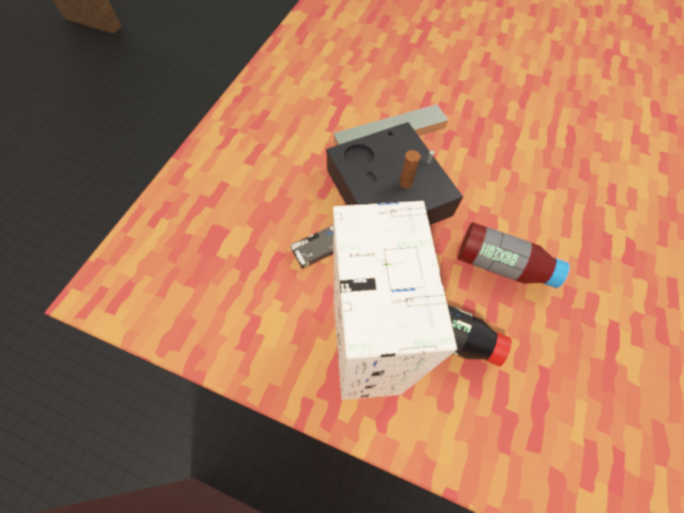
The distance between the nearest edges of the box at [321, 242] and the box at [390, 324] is 2 in.
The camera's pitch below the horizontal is 63 degrees.
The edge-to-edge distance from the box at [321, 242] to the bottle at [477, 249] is 5 in.
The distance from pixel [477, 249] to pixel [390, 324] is 9 in.
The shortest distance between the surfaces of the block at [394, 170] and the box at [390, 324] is 3 in.
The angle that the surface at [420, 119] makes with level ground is 0 degrees.
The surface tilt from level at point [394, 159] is 0 degrees.
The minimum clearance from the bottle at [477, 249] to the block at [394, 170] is 1 in.
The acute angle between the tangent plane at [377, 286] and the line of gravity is 90 degrees.
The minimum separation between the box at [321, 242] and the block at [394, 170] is 1 in.
